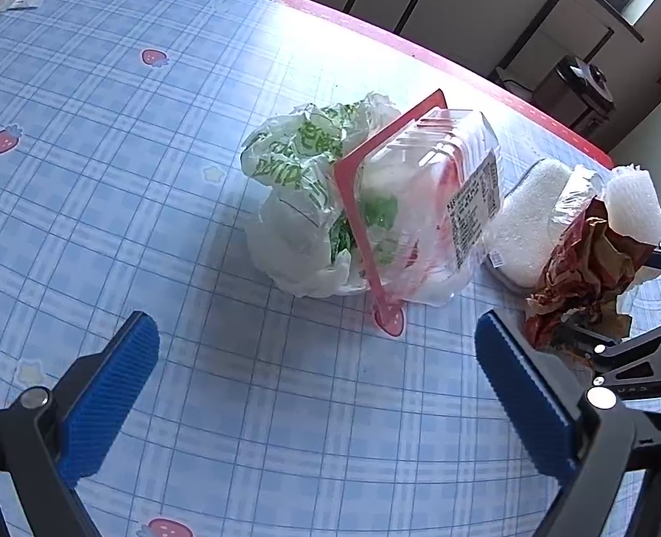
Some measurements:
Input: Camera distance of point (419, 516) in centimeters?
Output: Point (419, 516) sits about 22.9 cm away.
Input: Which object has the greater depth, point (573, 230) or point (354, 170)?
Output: Point (573, 230) sits farther back.
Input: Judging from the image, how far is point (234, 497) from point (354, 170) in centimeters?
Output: Estimated: 20.2 cm.
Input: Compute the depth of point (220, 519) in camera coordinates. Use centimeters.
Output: The camera is 18.8 cm from point (220, 519).
